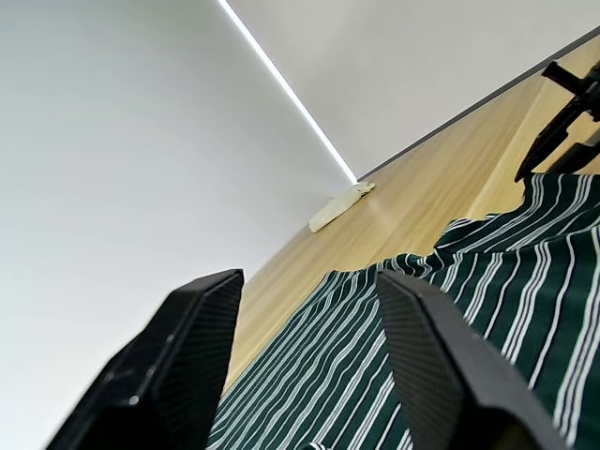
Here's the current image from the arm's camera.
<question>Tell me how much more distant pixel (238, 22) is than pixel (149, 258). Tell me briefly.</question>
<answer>344 millimeters more distance.</answer>
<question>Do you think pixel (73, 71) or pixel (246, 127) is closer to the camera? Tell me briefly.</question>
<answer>Looks like pixel (73, 71).</answer>
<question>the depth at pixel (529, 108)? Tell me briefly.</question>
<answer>Its depth is about 495 millimeters.</answer>
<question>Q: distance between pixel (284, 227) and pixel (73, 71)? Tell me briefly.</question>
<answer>Looks like 672 millimeters.</answer>
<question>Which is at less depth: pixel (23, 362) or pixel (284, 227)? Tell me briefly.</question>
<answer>Pixel (23, 362).</answer>
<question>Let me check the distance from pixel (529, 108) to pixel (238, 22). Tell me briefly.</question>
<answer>Somewhere around 1006 millimeters.</answer>
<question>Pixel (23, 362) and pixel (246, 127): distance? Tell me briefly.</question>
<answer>Around 801 millimeters.</answer>
